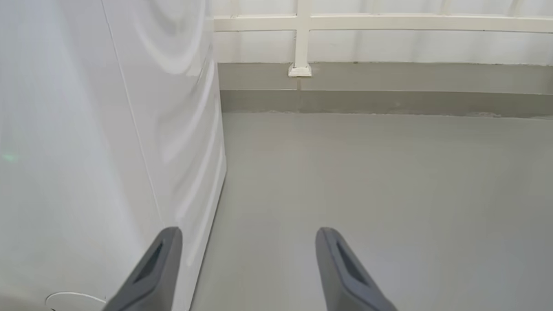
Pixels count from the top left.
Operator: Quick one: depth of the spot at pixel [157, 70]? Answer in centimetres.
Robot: 33 centimetres
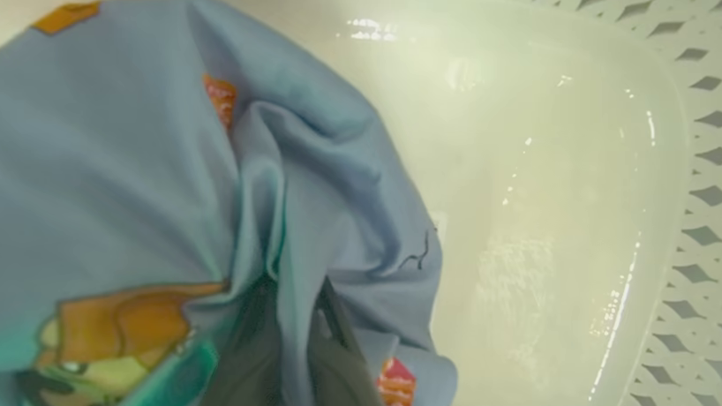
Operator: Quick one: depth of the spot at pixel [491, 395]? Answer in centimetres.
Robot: 18 centimetres
